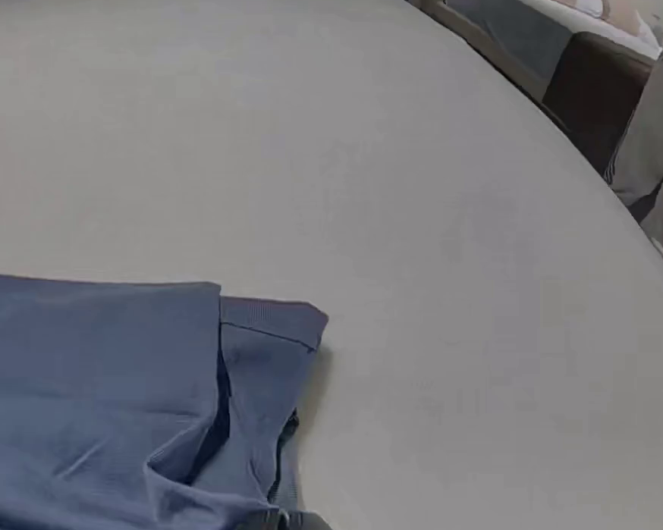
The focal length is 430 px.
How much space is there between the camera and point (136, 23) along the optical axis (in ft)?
1.784

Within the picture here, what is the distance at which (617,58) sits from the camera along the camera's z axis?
47.35 inches

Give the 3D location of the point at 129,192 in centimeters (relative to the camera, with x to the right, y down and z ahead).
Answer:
(-13.2, -5.1, 26.5)

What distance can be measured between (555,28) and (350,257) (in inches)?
71.67

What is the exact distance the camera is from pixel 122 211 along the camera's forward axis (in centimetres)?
25.2

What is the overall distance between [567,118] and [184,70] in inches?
60.15

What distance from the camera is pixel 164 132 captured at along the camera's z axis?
0.321 metres

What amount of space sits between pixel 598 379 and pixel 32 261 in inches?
13.66

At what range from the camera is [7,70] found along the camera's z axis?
0.419 meters

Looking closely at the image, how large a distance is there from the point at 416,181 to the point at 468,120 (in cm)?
15.3

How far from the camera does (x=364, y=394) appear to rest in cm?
19.4

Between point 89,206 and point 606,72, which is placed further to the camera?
point 606,72

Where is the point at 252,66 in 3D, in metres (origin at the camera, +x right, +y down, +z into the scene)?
(-0.080, -0.217, 0.435)

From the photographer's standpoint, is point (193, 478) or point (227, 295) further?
point (227, 295)

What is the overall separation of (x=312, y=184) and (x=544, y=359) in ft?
0.612

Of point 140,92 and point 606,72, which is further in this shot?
point 606,72

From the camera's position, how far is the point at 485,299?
0.250 m

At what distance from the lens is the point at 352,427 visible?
0.597ft

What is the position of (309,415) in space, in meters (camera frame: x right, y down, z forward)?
(-0.009, 0.066, 0.182)

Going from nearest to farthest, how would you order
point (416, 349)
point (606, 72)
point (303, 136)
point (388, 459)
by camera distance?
point (388, 459) → point (416, 349) → point (303, 136) → point (606, 72)

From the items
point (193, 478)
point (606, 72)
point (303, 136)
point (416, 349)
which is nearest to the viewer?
point (193, 478)

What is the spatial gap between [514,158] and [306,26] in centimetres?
36.3

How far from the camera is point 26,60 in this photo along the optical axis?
0.441m
